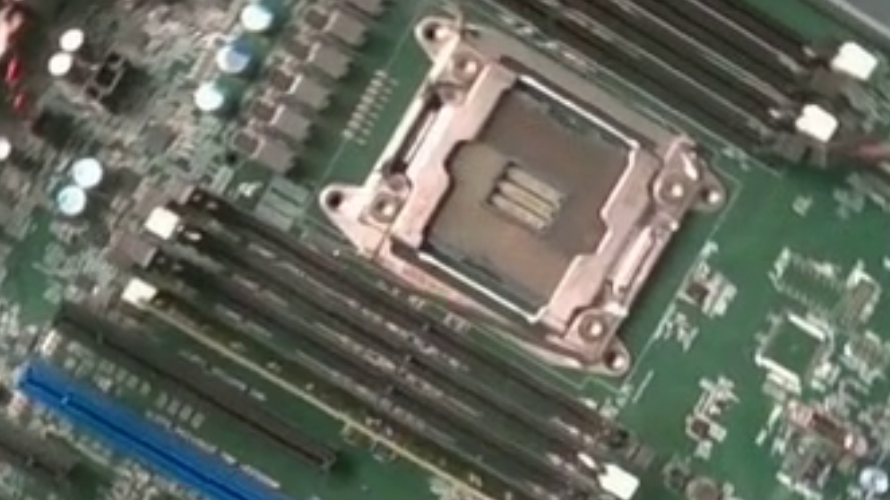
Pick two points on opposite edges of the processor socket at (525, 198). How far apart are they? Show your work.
True span ≈ 8.5 cm
Opposite edges: (399, 128), (652, 270)
Span in the image = √((652 − 399)² + (270 − 128)²) = 290 px
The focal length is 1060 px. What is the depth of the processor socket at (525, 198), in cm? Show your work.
Depth = focal length × true span / span in the image = 1060 × 8.5 / 290 = 31.1 cm
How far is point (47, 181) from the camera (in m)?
0.310
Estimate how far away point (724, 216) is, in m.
0.316
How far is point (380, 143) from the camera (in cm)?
31.1
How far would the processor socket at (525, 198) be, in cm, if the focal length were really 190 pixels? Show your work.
Depth = focal length × true span / span in the image = 190 × 8.5 / 290 = 5.6 cm
